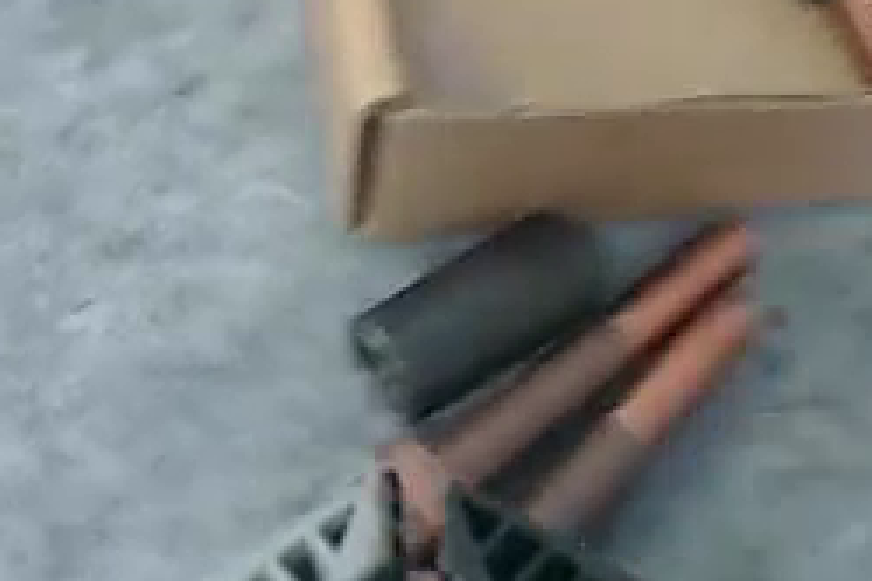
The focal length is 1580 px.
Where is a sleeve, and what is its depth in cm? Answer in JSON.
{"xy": [474, 299], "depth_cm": 22.7}
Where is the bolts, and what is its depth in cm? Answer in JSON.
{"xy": [670, 393], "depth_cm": 22.9}
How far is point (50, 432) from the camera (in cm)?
21.8
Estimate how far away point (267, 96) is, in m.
0.247
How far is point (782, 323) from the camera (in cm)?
24.7
